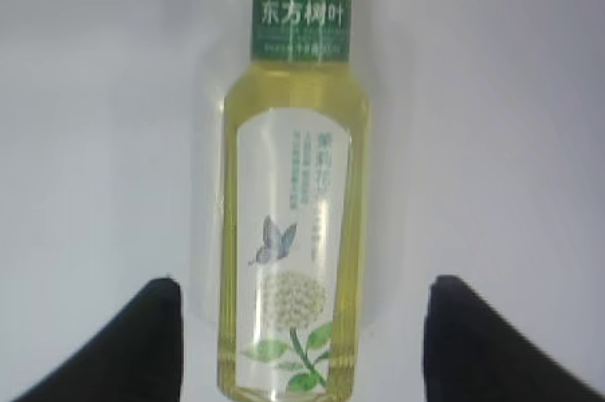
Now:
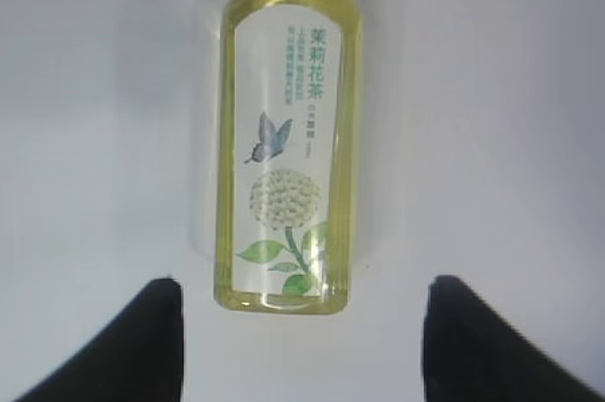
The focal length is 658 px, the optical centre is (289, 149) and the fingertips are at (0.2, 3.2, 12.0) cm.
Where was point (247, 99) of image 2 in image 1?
[251, 201]
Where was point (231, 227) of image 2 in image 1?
[235, 321]
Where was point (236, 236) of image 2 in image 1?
[240, 332]
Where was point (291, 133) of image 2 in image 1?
[297, 237]
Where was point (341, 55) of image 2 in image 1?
[348, 157]
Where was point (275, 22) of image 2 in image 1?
[280, 126]
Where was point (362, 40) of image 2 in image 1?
[370, 130]
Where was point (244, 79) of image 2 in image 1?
[248, 180]
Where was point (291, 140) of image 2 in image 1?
[296, 243]
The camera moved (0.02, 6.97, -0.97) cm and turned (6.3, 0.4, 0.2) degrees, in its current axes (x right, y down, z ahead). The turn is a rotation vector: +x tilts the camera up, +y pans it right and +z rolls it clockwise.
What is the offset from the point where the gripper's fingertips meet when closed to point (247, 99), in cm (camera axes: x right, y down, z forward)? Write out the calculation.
Same point in image 1: (251, 201)
Lens distortion: small
Corrected for the turn = (251, 201) rotated by (-6.3, -0.4, -0.2) degrees = (246, 275)
Shift in y = 275 - 99 = 176 px
Pixels from centre = 275 - 149 = 126 px
Depth = (focal length · move down - pixels from centre · move ahead) / shift = (658 · 6.97 - 126 · (-0.97)) / 176 = (4586.26 - (-122.22)) / 176 = 4708.48 / 176 = 26.8 cm
Right of the camera = (x - centre x) · depth / focal length = (247 - 289) · 26.8 / 658 = -1.7 cm
Down from the camera = (y - centre y) · depth / focal length = (99 - 149) · 26.8 / 658 = -2.0 cm
Offset = (right, down, depth) - fingertips = (-1.7, -2.0, 26.8) - (0.2, 3.2, 12.0) = (-1.9, -5.2, 14.8) cm
If I closed now, would that point be between the fingertips? no
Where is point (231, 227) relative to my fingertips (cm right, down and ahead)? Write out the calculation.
Same point in image 1: (235, 321)
Lens distortion: small
Corrected for the turn = (235, 321) rotated by (-6.3, -0.4, -0.2) degrees = (229, 401)
Shift in y = 401 - 227 = 174 px
Pixels from centre = 401 - 149 = 252 px
Depth = (focal length · move down - pixels from centre · move ahead) / shift = (658 · 6.97 - 252 · (-0.97)) / 174 = (4586.26 - (-244.44)) / 174 = 4830.7 / 174 = 27.8 cm
Right of the camera = (x - centre x) · depth / focal length = (231 - 289) · 27.8 / 658 = -2.5 cm
Down from the camera = (y - centre y) · depth / focal length = (227 - 149) · 27.8 / 658 = 3.3 cm
Offset = (right, down, depth) - fingertips = (-2.5, 3.3, 27.8) - (0.2, 3.2, 12.0) = (-2.7, 0.1, 15.8) cm
If I closed now, would that point be between the fingertips? no
